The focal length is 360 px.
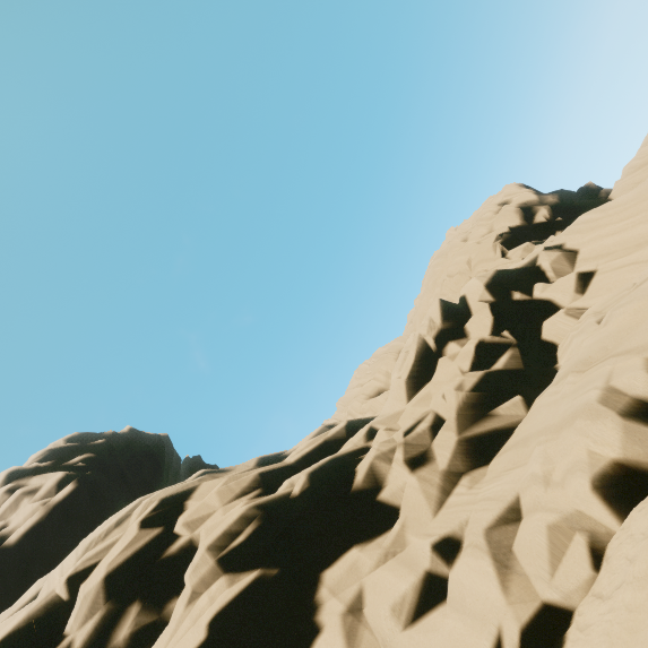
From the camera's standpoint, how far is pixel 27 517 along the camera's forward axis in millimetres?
26473

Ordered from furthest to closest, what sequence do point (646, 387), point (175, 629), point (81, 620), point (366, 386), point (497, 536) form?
point (366, 386) → point (81, 620) → point (175, 629) → point (497, 536) → point (646, 387)

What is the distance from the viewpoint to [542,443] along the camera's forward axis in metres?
7.67

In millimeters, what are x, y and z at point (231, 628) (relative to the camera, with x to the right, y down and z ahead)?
(-2115, 6955, 8311)

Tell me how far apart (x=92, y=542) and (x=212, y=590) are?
6262 millimetres

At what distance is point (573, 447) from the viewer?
6.84 metres

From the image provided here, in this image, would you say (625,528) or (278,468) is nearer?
(625,528)

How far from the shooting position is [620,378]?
691 cm

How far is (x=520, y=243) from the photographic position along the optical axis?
19.1m

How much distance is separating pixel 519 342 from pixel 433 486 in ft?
20.9

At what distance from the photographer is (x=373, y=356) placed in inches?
1247

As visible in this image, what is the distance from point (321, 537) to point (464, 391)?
18.8 ft

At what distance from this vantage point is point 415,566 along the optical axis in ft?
25.1

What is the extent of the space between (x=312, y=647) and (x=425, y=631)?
8.42 feet

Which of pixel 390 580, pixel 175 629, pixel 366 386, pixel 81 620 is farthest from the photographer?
pixel 366 386

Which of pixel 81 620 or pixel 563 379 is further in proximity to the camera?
pixel 81 620

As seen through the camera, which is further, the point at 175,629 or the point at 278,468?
the point at 278,468

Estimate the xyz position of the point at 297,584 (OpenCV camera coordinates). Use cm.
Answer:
(-63, 638, 891)

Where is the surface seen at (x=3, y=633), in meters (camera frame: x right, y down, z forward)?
(-9.21, 8.92, 10.48)

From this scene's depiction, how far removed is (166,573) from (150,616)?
39.5 inches

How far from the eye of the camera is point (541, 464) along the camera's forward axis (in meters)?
7.31

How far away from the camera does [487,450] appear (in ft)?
31.7

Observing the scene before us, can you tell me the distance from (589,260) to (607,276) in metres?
1.27
